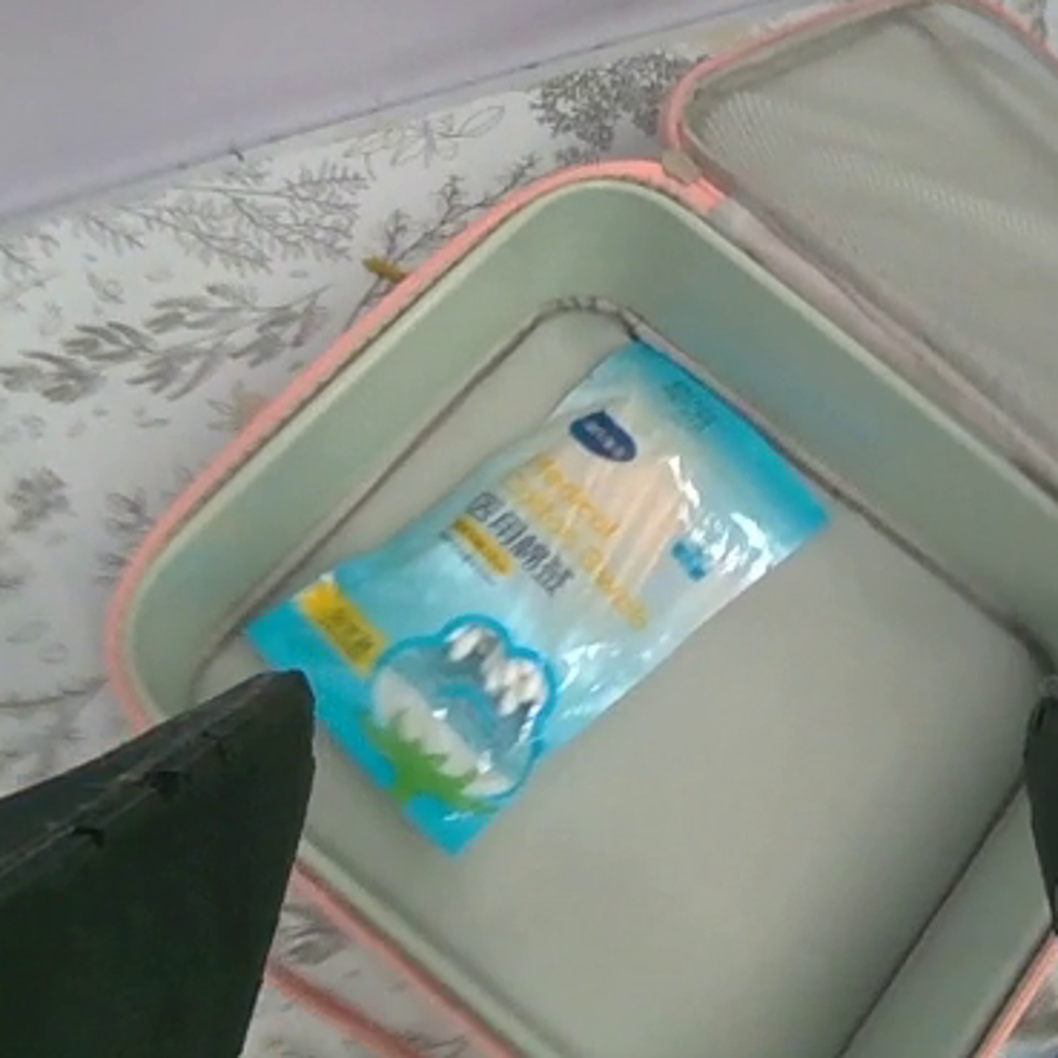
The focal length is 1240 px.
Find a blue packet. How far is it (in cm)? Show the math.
Pixel: (471, 635)
Opposite edges: (345, 746), (728, 404)
Apparent size = sqrt((728 - 345)^2 + (746 - 404)^2) = 513 px
Physical size: about 17.4 cm
Depth = focal length * physical size / apparent size = 1240 * 17.4 / 513 = 42.1 cm
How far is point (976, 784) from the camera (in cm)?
41.7
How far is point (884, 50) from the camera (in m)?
0.467
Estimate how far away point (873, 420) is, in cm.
39.7
